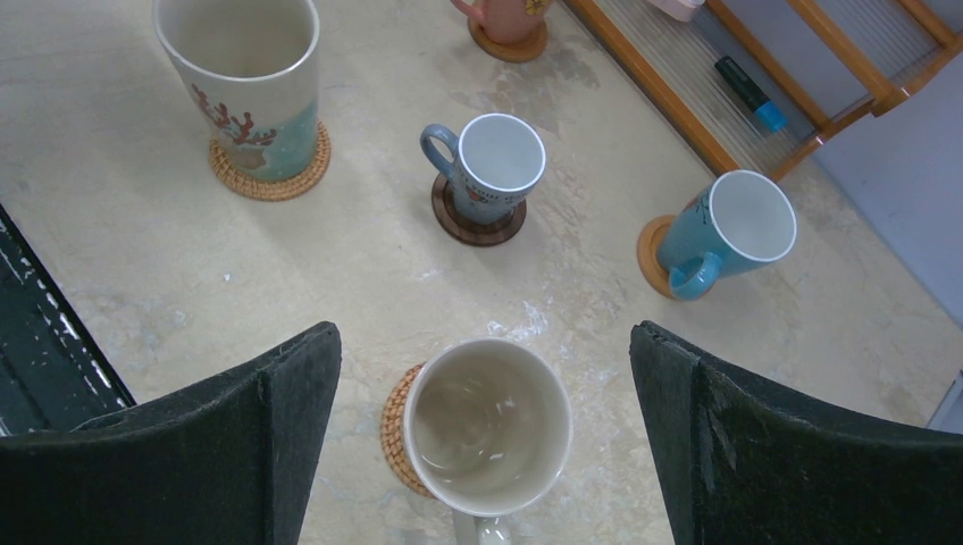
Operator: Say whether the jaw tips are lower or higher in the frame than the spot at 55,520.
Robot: Higher.
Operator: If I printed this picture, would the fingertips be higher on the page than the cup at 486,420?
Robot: Yes.
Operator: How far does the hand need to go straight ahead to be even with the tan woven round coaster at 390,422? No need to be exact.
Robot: 7 centimetres.
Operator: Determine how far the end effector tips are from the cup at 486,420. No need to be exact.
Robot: 25 centimetres.
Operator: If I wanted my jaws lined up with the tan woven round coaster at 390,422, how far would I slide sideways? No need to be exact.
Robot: Left by 8 centimetres.
